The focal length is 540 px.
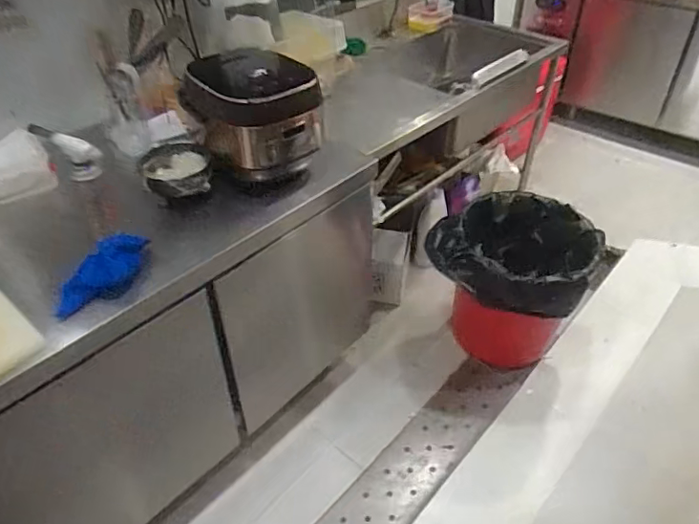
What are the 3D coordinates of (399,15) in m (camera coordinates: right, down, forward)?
(0.221, -1.085, 2.397)

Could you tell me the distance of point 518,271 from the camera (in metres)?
1.681

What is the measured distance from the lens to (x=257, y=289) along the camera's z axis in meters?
2.371

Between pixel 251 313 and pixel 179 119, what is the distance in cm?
108.3

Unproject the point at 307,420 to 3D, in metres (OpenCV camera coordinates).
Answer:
(-0.136, 0.519, 1.785)

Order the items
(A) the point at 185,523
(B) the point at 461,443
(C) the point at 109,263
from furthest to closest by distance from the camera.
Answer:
1. (B) the point at 461,443
2. (A) the point at 185,523
3. (C) the point at 109,263

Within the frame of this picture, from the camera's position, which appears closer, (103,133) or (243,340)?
(103,133)

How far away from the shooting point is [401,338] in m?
2.055

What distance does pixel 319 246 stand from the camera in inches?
86.81

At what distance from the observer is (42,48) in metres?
1.527

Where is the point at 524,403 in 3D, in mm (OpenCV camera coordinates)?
(601, 483, 1862)

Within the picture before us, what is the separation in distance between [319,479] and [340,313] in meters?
0.804

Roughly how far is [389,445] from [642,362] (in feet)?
3.355

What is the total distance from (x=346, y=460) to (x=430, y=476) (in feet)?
0.852

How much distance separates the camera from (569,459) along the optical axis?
170.7 centimetres

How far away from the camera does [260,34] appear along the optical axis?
69.81 inches

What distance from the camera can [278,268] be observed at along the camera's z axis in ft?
7.539

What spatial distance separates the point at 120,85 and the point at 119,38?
307 millimetres

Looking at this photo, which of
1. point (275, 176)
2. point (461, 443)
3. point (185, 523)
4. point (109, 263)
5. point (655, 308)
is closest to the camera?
point (109, 263)

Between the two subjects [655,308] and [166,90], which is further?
[655,308]

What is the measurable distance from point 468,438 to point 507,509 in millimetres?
228

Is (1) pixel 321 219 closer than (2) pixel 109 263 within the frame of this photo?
No

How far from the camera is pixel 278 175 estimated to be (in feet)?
4.384
